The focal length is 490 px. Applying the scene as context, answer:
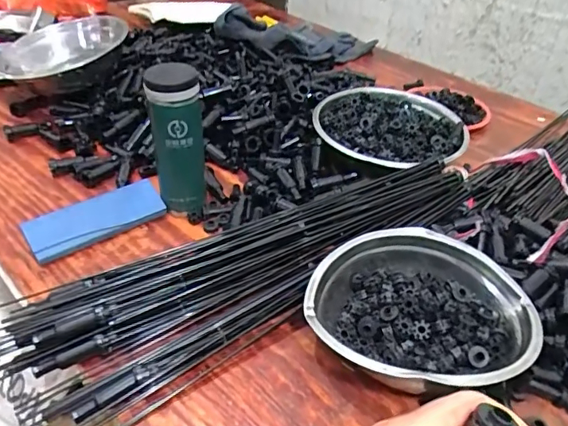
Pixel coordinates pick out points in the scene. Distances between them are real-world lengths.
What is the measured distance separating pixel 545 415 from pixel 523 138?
1.843 ft

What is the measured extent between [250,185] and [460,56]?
1.507 metres

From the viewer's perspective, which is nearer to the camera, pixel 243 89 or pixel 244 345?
pixel 244 345

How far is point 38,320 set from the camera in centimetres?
48.0

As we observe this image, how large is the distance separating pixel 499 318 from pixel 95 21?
871 millimetres

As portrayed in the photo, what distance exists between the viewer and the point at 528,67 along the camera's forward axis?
171.1 centimetres

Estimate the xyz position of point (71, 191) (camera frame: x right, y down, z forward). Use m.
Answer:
(-0.298, -0.029, 0.690)

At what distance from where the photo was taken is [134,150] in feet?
2.443

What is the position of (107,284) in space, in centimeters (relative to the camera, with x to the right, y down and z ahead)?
(-18.1, 7.3, 50.8)

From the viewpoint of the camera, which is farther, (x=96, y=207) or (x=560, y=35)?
(x=560, y=35)

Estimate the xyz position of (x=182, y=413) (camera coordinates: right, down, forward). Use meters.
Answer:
(-0.089, 0.176, 0.433)

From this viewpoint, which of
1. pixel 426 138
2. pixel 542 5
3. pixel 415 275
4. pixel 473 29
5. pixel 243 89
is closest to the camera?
pixel 415 275

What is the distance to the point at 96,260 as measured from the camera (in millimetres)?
591

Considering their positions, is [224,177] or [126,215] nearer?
[126,215]

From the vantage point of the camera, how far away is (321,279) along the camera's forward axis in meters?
0.496

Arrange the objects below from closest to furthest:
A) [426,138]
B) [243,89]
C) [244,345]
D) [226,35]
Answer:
[244,345]
[426,138]
[243,89]
[226,35]

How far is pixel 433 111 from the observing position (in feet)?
2.548

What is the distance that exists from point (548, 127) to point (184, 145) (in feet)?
2.255

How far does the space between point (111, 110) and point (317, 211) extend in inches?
16.11

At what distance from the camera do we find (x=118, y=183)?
69.7cm

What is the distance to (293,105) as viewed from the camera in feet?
2.559

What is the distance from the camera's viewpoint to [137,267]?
0.526 metres

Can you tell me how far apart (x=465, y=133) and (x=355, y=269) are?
317mm
